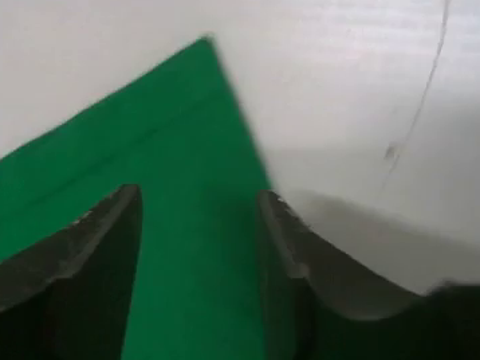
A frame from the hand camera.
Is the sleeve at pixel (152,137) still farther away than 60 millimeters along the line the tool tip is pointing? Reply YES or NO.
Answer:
NO.
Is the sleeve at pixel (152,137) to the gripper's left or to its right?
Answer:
Left.
